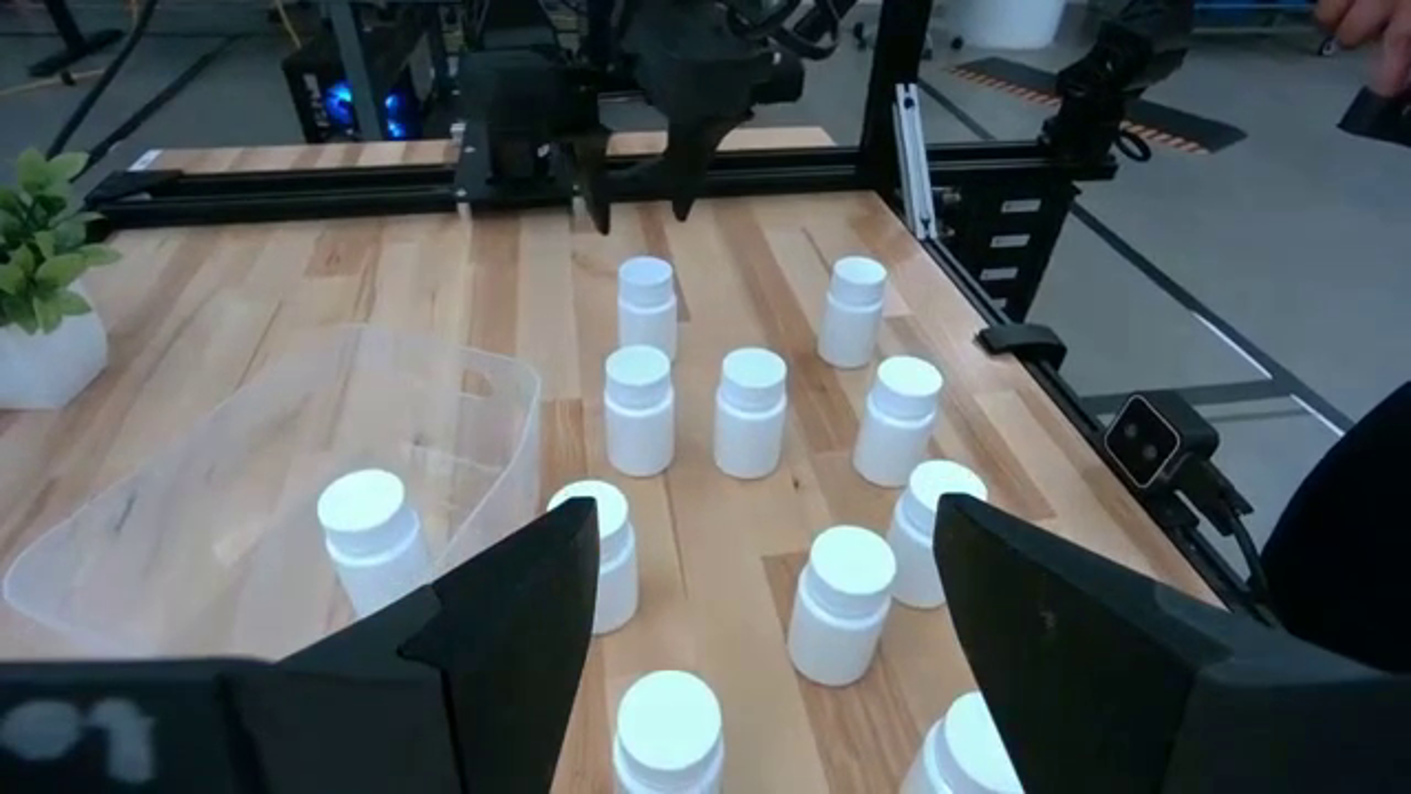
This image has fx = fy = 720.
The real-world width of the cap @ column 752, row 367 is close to 3.5 centimeters.
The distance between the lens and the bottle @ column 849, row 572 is 29.2 centimeters.
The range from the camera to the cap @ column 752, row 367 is 39.6 centimeters.
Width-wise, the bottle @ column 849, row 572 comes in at 3.8 centimeters.
